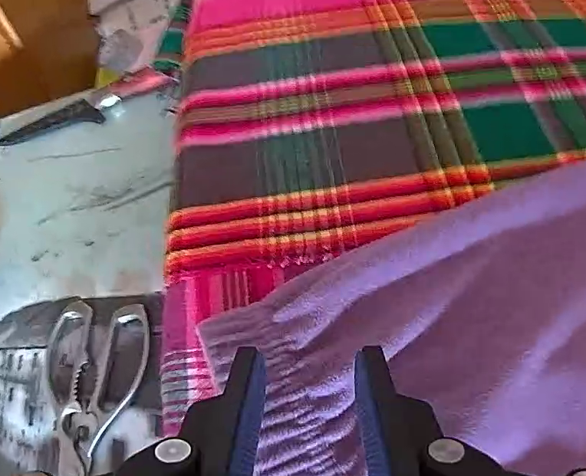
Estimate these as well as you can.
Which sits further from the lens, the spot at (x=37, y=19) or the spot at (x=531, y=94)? The spot at (x=37, y=19).
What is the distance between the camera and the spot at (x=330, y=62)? 24.6 centimetres.
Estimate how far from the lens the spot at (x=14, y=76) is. 70.9 centimetres.
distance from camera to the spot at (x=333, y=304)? 16.2 centimetres.
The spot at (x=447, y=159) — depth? 20.1 centimetres.
